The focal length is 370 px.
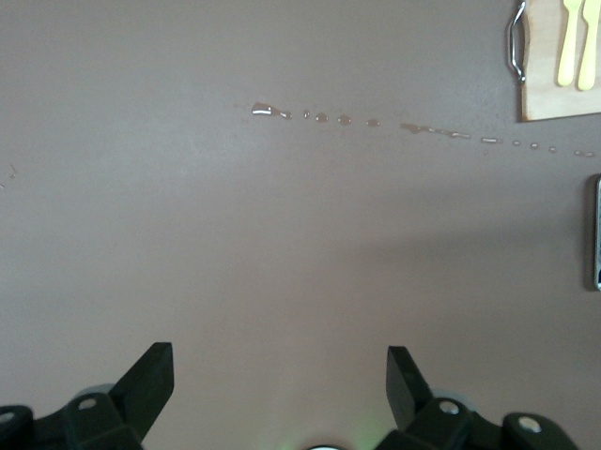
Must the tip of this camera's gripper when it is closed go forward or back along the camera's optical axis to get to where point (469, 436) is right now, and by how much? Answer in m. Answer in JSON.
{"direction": "back", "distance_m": 0.067}

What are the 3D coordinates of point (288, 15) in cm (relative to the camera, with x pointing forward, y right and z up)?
(56.7, -2.3, 33.6)

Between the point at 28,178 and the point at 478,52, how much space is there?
2.558ft

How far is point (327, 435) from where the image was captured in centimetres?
70.0

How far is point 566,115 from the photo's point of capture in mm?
570

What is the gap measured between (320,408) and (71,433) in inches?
26.22

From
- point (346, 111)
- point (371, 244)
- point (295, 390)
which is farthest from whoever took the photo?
point (295, 390)

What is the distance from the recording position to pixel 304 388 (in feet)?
2.242

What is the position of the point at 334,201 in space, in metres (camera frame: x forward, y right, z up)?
(0.618, 0.053, 0.047)

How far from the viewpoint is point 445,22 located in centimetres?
56.2

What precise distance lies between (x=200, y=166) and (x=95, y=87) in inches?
8.41

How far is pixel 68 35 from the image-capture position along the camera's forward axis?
58.3cm

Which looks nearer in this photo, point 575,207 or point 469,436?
point 469,436

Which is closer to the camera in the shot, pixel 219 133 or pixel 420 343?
pixel 219 133

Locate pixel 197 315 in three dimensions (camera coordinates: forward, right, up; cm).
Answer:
(66.4, -19.3, -15.8)

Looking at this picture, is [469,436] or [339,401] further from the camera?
[339,401]

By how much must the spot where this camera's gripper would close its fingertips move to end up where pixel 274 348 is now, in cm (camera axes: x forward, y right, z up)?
(50.6, -4.3, -15.8)

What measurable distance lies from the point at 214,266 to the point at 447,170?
43.2 cm

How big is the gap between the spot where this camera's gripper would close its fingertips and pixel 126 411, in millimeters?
68

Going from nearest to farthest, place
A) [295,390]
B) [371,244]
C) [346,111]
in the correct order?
[346,111] → [371,244] → [295,390]

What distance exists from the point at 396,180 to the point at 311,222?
16.0 cm

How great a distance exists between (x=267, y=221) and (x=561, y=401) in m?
0.638

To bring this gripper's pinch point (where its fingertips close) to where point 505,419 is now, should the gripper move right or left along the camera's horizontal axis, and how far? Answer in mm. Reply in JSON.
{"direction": "right", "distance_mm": 68}

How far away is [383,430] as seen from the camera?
0.694 meters

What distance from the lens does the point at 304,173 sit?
612mm

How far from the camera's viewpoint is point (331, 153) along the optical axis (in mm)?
604

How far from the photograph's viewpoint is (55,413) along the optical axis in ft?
0.346
